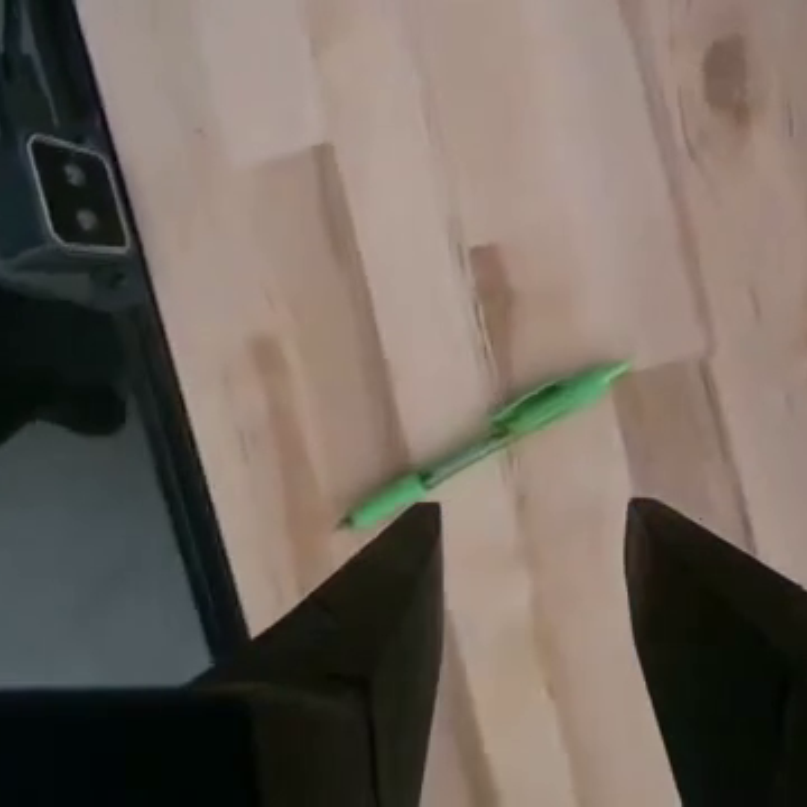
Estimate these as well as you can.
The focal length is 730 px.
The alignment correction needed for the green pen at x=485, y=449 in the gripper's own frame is 0.2cm to the left and 6.7cm down.
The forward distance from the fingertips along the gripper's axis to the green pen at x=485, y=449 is 18.0cm.
